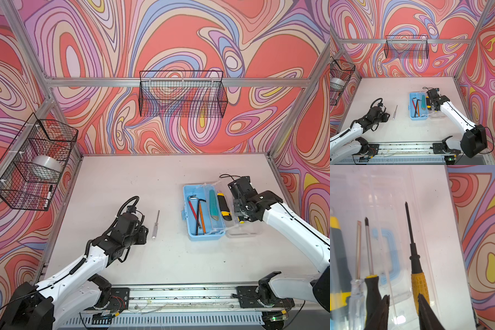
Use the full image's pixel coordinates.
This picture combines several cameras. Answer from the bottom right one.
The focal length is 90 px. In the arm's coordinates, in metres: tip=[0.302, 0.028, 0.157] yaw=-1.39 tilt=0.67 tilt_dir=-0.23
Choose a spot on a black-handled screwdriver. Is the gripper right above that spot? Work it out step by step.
Black-handled screwdriver: pixel (372, 290)
Spot straight below the gripper: (383, 276)
Error right in the image ≈ -0.028 m
Error up in the image ≈ 0.003 m
Image right, in the arm's axes = (cos(yaw), sin(yaw)) = (cos(-1.39), sin(-1.39)) = (0.180, -0.984)
Image up, in the arm's axes = (-sin(yaw), cos(yaw)) = (0.984, 0.180)
Move = error right · image right + error up · image up = -0.028 · (0.180, -0.984) + 0.003 · (0.984, 0.180) = (-0.002, 0.028) m
Target = tip + move = (0.302, 0.028) + (-0.002, 0.028) = (0.300, 0.056) m
Distance to move = √((-0.002)² + 0.028²) = 0.028 m
Lined up (within 0.02 m)? 0.028 ≥ 0.02, so no
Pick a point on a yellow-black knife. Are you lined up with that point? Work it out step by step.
Yellow-black knife: pixel (340, 259)
Spot straight below the gripper: (383, 276)
Error right in the image ≈ -0.073 m
Error up in the image ≈ 0.038 m
Image right, in the arm's axes = (cos(yaw), sin(yaw)) = (cos(-1.39), sin(-1.39)) = (0.180, -0.984)
Image up, in the arm's axes = (-sin(yaw), cos(yaw)) = (0.984, 0.180)
Move = error right · image right + error up · image up = -0.073 · (0.180, -0.984) + 0.038 · (0.984, 0.180) = (0.024, 0.079) m
Target = tip + move = (0.302, 0.028) + (0.024, 0.079) = (0.326, 0.107) m
Distance to move = √(0.024² + 0.079²) = 0.083 m
Lined up (within 0.02 m)? 0.083 ≥ 0.02, so no
